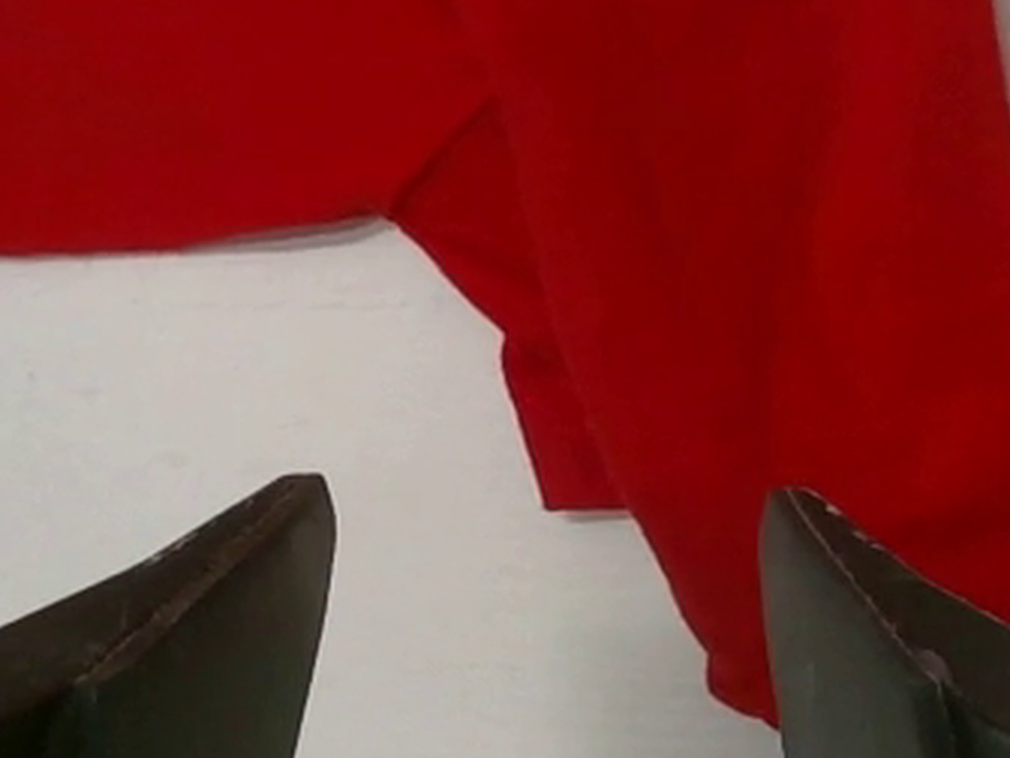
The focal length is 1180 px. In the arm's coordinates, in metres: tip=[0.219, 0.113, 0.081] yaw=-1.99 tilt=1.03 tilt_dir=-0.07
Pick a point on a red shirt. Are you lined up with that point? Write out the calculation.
Red shirt: pixel (229, 10)
Where the gripper would land if lowered straight down: (710, 501)
Gap right in the image ≈ -0.129 m
Gap up in the image ≈ 0.110 m
Image right, in the arm's axes = (cos(yaw), sin(yaw)) = (cos(-1.99), sin(-1.99)) = (-0.407, -0.913)
Image up, in the arm's axes = (-sin(yaw), cos(yaw)) = (0.913, -0.407)
Move = gap right × image right + gap up × image up = -0.129 × (-0.407, -0.913) + 0.110 × (0.913, -0.407) = (0.153, 0.073) m
Target = tip + move = (0.219, 0.113) + (0.153, 0.073) = (0.372, 0.186) m
Distance to move = √(0.153² + 0.073²) = 0.170 m
Lined up (within 0.02 m)? 0.170 ≥ 0.02, so no
